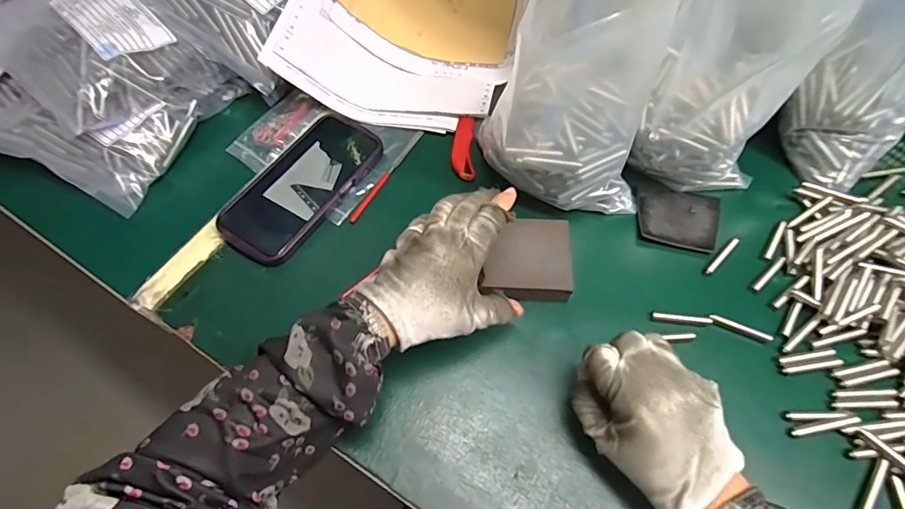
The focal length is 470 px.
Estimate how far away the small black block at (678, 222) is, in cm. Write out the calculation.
Edge pixels: (637, 208), (718, 227)
Real size across the line of sight ~ 7.8 cm
Size in the image = sqrt((718 - 637)**2 + (227 - 208)**2) = 83 px
Distance from the camera = focal length * real size / size in the image = 470 * 7.8 / 83 = 44.2 cm
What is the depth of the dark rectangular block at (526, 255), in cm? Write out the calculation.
Edge pixels: (479, 277), (573, 277)
Real size across the line of sight ~ 8.1 cm
Size in the image = 573 - 479 = 94 px
Distance from the camera = focal length * real size / size in the image = 470 * 8.1 / 94 = 40.5 cm
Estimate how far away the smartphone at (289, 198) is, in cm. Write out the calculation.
Edge pixels: (362, 125), (238, 251)
Real size across the line of sight ~ 17.2 cm
Size in the image = sqrt((362 - 238)**2 + (251 - 125)**2) = 177 px
Distance from the camera = focal length * real size / size in the image = 470 * 17.2 / 177 = 45.7 cm
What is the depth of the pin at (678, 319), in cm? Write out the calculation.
Edge pixels: (650, 315), (713, 322)
Real size across the line of sight ~ 5.3 cm
Size in the image = sqrt((713 - 650)**2 + (322 - 315)**2) = 63 px
Distance from the camera = focal length * real size / size in the image = 470 * 5.3 / 63 = 39.5 cm
